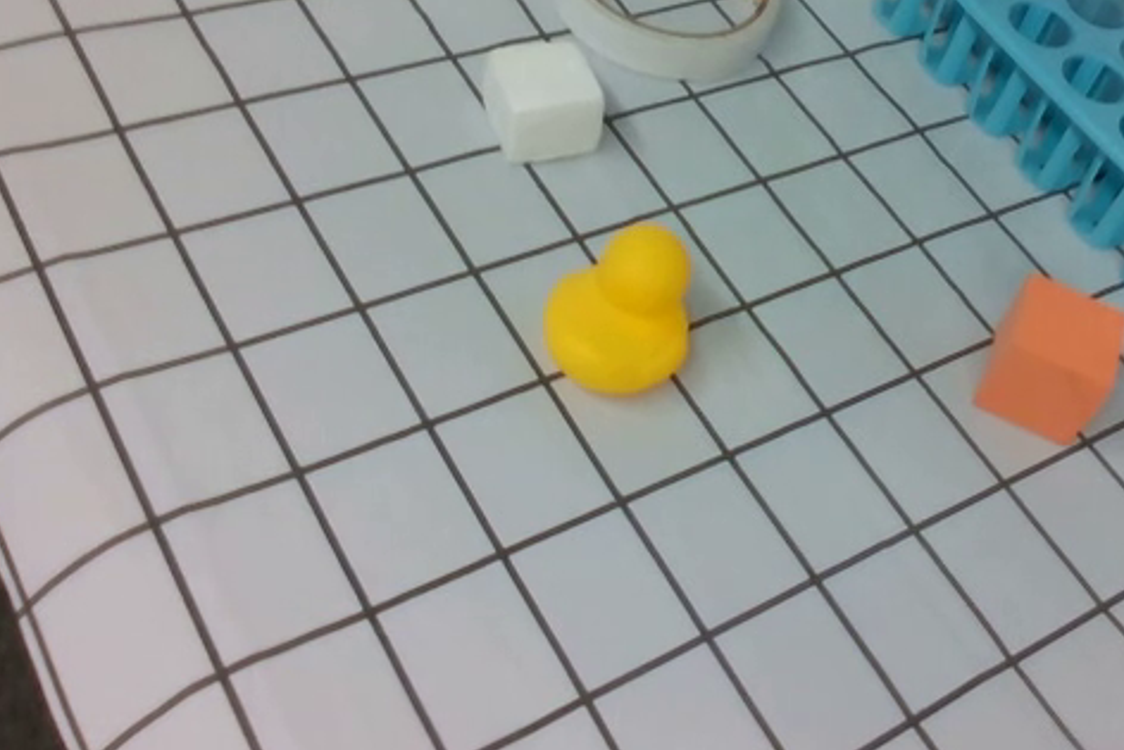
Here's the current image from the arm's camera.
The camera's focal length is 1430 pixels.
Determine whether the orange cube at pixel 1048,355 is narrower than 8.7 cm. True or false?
true
